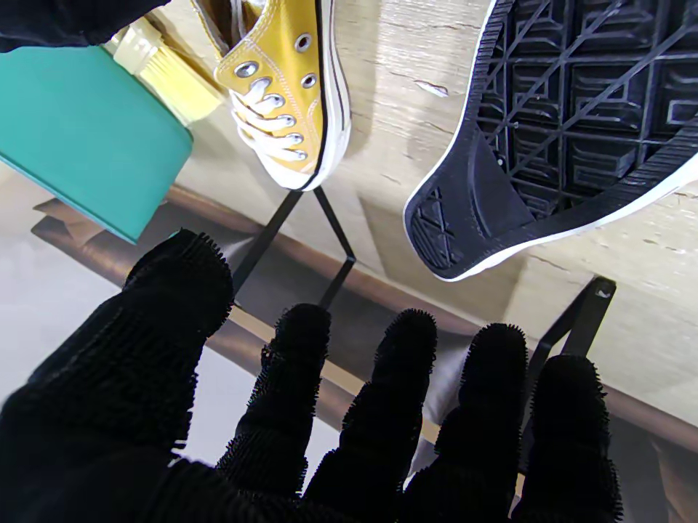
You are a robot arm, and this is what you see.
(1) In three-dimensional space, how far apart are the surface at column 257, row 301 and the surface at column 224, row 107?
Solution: Close to 31.2 centimetres.
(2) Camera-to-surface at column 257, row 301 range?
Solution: Somewhere near 61.9 centimetres.
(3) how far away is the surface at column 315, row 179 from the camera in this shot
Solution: Somewhere near 31.8 centimetres.
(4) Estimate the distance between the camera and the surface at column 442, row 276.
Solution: It's about 25.4 centimetres away.
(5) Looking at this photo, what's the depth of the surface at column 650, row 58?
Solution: It's 10.8 centimetres away.
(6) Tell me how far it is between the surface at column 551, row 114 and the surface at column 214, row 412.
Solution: 55.4 centimetres
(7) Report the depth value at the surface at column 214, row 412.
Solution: That's 54.9 centimetres.
